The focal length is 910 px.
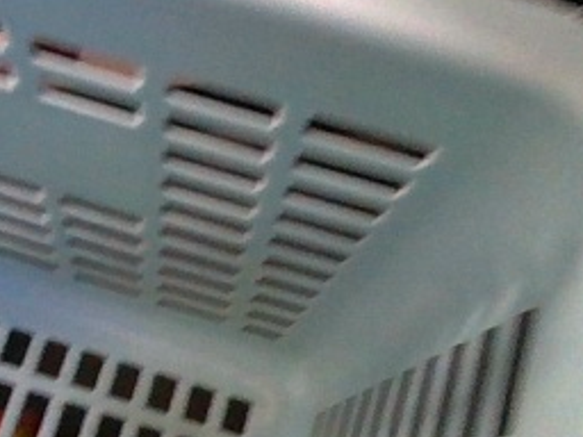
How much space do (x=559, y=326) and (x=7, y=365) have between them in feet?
0.830

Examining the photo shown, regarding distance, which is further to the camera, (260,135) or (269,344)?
(269,344)

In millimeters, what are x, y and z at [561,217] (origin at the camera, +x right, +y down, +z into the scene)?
(48, 0, 167)

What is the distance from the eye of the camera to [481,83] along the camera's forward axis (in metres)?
0.165

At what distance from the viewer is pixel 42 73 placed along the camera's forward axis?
197 millimetres

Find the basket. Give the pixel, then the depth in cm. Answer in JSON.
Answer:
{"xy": [445, 221], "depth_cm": 20.1}

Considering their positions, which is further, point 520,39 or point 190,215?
point 190,215

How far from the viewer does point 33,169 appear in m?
0.242

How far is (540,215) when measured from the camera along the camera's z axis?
0.172m

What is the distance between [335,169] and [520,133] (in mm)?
49

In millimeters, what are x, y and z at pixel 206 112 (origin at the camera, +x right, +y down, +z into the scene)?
(-19, -23, 196)

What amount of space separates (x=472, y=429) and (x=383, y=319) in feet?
0.216

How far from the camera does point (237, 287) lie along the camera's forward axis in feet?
0.937

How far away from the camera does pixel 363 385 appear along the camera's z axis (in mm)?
270

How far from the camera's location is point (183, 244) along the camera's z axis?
265 mm

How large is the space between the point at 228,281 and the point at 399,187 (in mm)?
95

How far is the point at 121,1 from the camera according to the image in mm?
166
